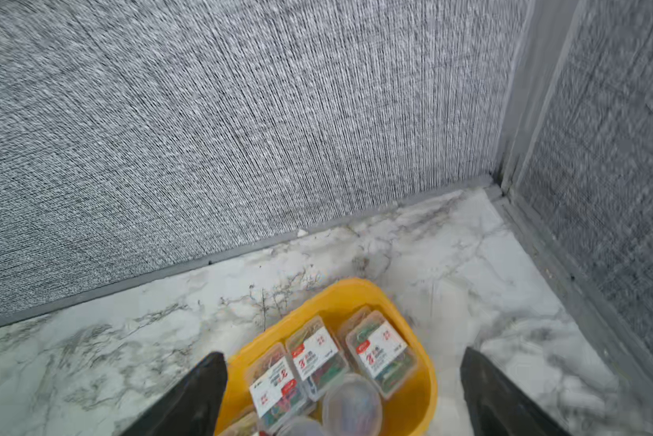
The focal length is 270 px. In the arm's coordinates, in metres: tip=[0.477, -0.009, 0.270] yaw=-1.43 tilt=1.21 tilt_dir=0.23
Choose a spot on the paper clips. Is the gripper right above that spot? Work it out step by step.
Paper clips: pixel (315, 353)
Spot straight below the gripper: (395, 435)
Error right in the picture ≈ -0.083 m
Error up in the picture ≈ 0.071 m
Picture right, in the arm's axes = (cos(yaw), sin(yaw)) = (cos(-1.43), sin(-1.43)) = (0.140, -0.990)
Picture up, in the arm's axes = (-sin(yaw), cos(yaw)) = (0.990, 0.140)
Move = error right × picture right + error up × picture up = -0.083 × (0.140, -0.990) + 0.071 × (0.990, 0.140) = (0.059, 0.092) m
Goal = tip + move = (0.477, -0.009) + (0.059, 0.092) = (0.536, 0.083) m
Length of the move = √(0.059² + 0.092²) = 0.109 m
Lined up (within 0.02 m)? 0.109 ≥ 0.02, so no
